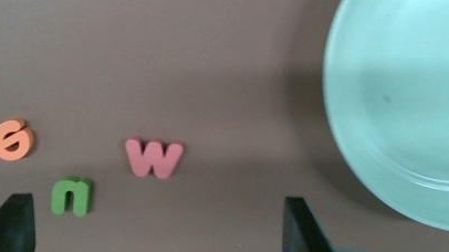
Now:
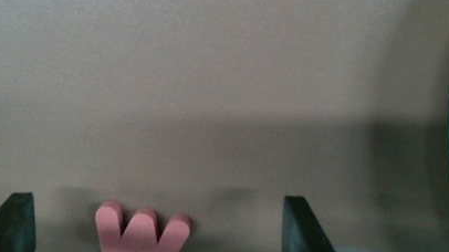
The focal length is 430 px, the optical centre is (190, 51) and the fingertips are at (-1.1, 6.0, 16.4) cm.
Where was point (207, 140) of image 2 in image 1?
[189, 94]
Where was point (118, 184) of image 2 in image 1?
[137, 125]
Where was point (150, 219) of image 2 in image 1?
[158, 144]
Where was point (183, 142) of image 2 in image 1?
[174, 97]
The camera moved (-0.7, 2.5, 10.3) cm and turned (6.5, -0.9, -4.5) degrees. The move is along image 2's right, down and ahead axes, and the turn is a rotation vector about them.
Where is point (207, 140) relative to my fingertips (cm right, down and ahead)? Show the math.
In image 1: (189, 94)
Lens distortion: small
Corrected for the turn = (189, 94) rotated by (-6.5, 0.9, 4.5) degrees = (190, 144)
Parallax in x = 190 − 207 = -17 px
Pixels from centre = 190 − 190 = 0 px
Depth = (focal length × move right − pixels from centre × move ahead) ÷ parallax = (430 × (-0.7) − 0 × 10.3) ÷ (-17) = (-301 − 0) ÷ (-17) = -301 ÷ (-17) = 17.7 cm
Right of the camera = (x − centre x) × depth ÷ focal length = (207 − 190) × 17.7 ÷ 430 = 0.7 cm
Down from the camera = (y − centre y) × depth ÷ focal length = (140 − 51) × 17.7 ÷ 430 = 3.7 cm
Offset = (right, down, depth) − fingertips = (0.7, 3.7, 17.7) − (-1.1, 6.0, 16.4) = (1.8, -2.3, 1.3) cm
Between the fingers? no
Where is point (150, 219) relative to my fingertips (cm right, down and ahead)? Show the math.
In image 1: (158, 144)
Lens distortion: small
Corrected for the turn = (158, 144) rotated by (-6.5, 0.9, 4.5) degrees = (155, 194)
Parallax in y = 194 − 219 = -25 px
Pixels from centre = 194 − 51 = 143 px
Depth = (focal length × move down − pixels from centre × move ahead) ÷ parallax = (430 × 2.5 − 143 × 10.3) ÷ (-25) = (1075 − 1472.9) ÷ (-25) = -397.9 ÷ (-25) = 15.9 cm
Right of the camera = (x − centre x) × depth ÷ focal length = (150 − 190) × 15.9 ÷ 430 = -1.5 cm
Down from the camera = (y − centre y) × depth ÷ focal length = (219 − 51) × 15.9 ÷ 430 = 6.2 cm
Offset = (right, down, depth) − fingertips = (-1.5, 6.2, 15.9) − (-1.1, 6.0, 16.4) = (-0.4, 0.2, -0.5) cm
Between the fingers? yes
